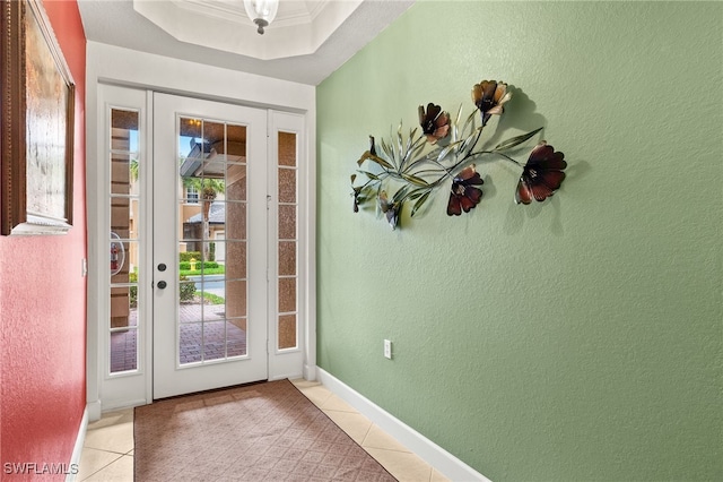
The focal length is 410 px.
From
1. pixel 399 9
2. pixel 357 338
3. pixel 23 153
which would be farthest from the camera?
pixel 357 338

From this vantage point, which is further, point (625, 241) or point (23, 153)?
point (625, 241)

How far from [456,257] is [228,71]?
2.31 metres

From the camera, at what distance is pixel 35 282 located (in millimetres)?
1293

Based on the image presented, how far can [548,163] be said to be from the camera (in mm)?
1519

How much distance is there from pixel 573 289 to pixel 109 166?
291 cm

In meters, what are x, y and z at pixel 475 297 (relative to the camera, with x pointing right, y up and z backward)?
(0.52, -0.26, -1.89)

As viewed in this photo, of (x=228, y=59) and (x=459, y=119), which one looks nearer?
(x=459, y=119)

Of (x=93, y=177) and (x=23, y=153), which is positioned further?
(x=93, y=177)

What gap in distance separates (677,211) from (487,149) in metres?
0.78

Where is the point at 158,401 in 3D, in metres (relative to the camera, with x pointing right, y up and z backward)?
(-1.46, -1.15, -2.96)

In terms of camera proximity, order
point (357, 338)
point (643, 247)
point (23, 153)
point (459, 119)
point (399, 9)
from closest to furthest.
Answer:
point (23, 153) < point (643, 247) < point (459, 119) < point (399, 9) < point (357, 338)

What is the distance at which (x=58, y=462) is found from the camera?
162cm

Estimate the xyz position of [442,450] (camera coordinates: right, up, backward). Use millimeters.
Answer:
(409, -1062, -2080)

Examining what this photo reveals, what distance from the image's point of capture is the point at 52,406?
154 centimetres

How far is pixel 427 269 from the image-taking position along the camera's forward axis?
2.20 meters

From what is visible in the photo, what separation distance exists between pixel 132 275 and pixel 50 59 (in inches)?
74.0

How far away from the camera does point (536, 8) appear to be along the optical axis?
5.28ft

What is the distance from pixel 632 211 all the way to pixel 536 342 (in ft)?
2.00

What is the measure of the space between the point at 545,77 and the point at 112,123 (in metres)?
2.76

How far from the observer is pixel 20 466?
3.65 ft

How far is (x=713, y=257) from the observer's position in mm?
1121

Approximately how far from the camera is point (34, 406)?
127 cm
